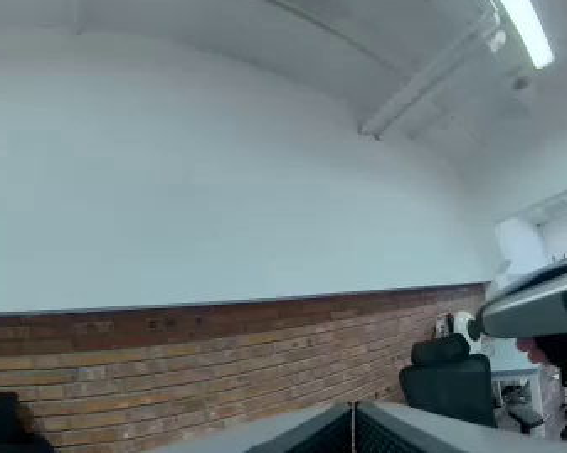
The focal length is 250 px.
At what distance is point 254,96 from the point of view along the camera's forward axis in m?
1.691

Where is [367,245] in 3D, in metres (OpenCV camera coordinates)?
(0.532, 0.107, 1.574)

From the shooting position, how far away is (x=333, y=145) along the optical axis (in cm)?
185.2

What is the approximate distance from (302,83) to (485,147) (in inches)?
96.91

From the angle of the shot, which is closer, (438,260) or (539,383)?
(539,383)

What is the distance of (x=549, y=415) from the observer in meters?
1.038

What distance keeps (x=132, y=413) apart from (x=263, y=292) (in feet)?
2.474

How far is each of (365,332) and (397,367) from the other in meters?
0.371

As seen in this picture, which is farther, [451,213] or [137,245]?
[451,213]

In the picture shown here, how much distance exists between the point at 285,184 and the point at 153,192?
2.209 ft

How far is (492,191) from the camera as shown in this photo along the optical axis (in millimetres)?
2560

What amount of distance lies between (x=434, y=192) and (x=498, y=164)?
1.189m

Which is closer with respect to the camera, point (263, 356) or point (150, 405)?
point (150, 405)

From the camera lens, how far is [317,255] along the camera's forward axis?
1.360m

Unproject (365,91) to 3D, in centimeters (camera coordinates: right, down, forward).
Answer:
(66.4, -122.7, 214.8)

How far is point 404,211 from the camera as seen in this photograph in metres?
1.937

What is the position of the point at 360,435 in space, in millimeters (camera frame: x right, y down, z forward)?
(27, 83, 77)

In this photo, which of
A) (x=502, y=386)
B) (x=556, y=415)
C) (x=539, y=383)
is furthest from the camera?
(x=502, y=386)

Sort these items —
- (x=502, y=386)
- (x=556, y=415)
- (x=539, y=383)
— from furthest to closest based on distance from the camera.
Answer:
(x=502, y=386), (x=556, y=415), (x=539, y=383)

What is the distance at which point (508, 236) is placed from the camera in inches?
106.25

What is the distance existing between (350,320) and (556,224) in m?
4.088

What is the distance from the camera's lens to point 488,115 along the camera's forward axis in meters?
2.342

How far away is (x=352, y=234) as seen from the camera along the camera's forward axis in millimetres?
1547
